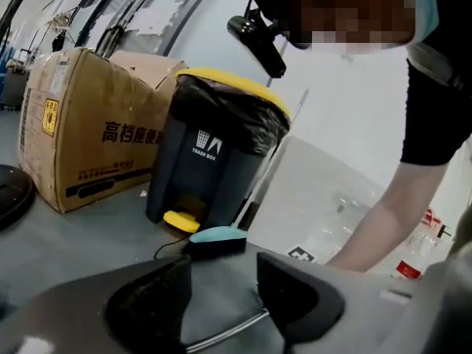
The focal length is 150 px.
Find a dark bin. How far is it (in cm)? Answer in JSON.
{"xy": [225, 121], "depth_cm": 37.6}
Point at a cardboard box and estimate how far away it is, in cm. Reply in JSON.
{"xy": [98, 139], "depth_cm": 38.6}
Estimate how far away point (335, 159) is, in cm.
51.7
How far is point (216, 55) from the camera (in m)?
0.980
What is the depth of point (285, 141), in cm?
55.1
